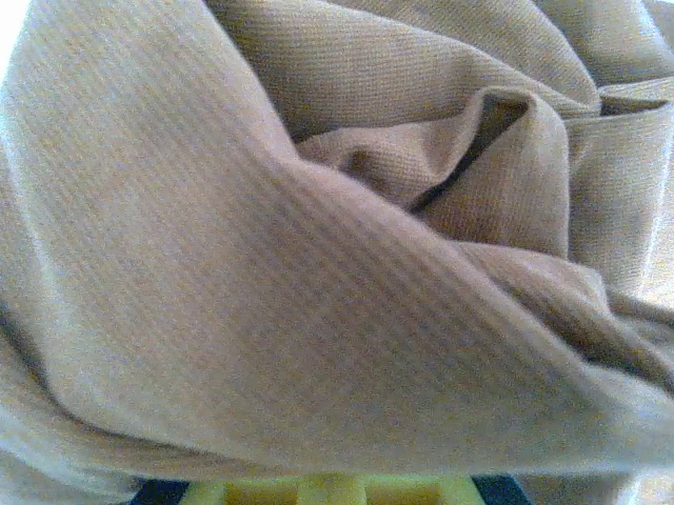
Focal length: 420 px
What is the depth value of the spot at <170, 476>? Report lengths in centimetres. Answer: 6 centimetres
How far back from the lens is the spot at <318, 357>? Report lengths in centimetres. Answer: 6 centimetres
Let me check the distance from the spot at <318, 357> to the spot at <74, 305>. Report lengths in centimetres. Answer: 4 centimetres
For this image, determine the depth of the spot at <74, 305>. Report lengths in centimetres. Answer: 6 centimetres
Could you tell me how far apart the spot at <480, 365> and the spot at <618, 345> really are? Report lengths in centimetres. Answer: 3 centimetres
